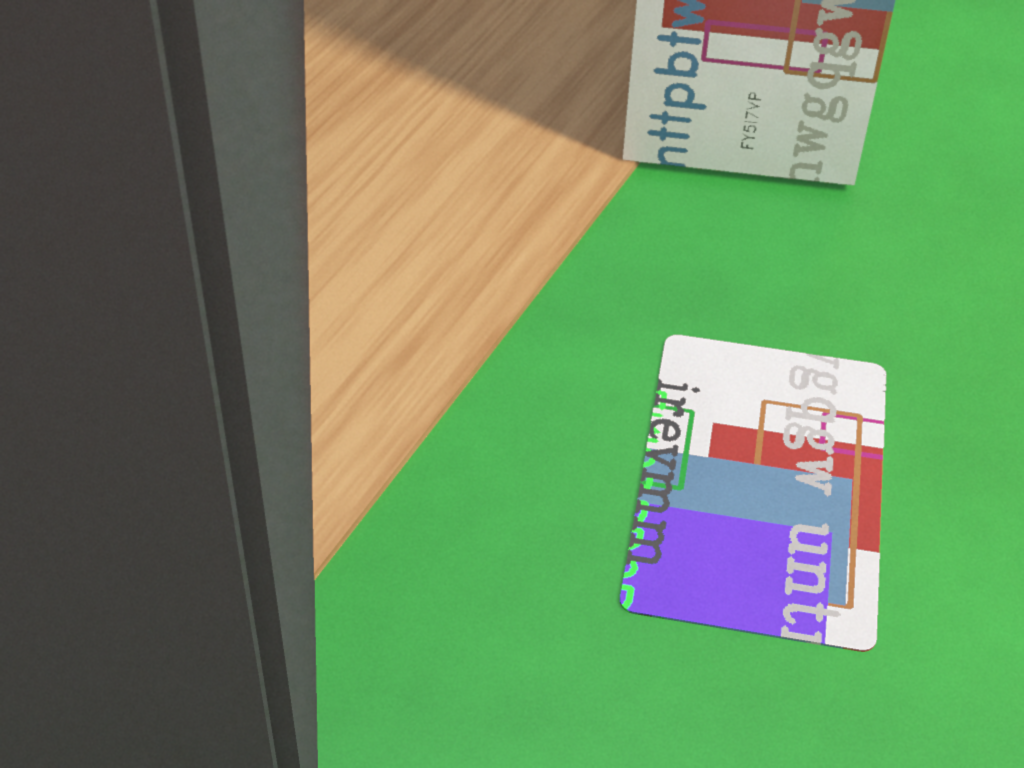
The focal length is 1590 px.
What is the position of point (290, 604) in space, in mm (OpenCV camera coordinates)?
(-35, 35, 251)

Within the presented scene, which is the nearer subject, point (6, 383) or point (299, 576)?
point (6, 383)

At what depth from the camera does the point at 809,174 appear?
43.5 centimetres

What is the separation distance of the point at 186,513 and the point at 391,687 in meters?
0.132

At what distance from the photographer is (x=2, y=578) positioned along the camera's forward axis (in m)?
0.204

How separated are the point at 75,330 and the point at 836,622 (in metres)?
0.205

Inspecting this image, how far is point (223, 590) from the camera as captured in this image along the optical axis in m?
0.211

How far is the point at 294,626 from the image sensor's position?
258 millimetres

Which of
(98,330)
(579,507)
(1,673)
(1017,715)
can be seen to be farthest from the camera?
(579,507)

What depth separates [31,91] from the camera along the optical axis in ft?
0.501

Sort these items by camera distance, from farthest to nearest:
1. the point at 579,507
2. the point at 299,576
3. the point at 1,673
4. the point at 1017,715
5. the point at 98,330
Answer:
1. the point at 579,507
2. the point at 1017,715
3. the point at 299,576
4. the point at 1,673
5. the point at 98,330

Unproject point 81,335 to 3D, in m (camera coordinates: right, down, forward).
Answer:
(-0.048, -0.005, 0.176)

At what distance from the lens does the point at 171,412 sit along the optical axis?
0.610 feet

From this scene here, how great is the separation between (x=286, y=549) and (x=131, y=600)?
0.135ft

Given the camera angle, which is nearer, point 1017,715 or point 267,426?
point 267,426

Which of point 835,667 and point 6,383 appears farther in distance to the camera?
point 835,667

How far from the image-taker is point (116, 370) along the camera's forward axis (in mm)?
180

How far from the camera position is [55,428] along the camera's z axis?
0.186 metres

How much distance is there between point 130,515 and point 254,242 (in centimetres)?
4.2

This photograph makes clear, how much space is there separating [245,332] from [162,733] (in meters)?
0.073

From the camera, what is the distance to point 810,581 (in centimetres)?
34.2

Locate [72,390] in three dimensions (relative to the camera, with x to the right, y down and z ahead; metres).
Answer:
(-0.050, 0.001, 0.182)

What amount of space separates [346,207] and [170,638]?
22.3 cm
